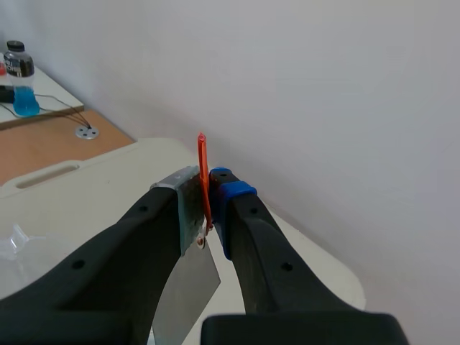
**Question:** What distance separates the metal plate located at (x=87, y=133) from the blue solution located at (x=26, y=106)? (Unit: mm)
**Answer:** 201 mm

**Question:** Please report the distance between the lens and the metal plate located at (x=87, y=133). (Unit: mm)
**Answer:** 928 mm

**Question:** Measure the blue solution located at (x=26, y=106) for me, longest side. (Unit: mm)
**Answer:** 93 mm

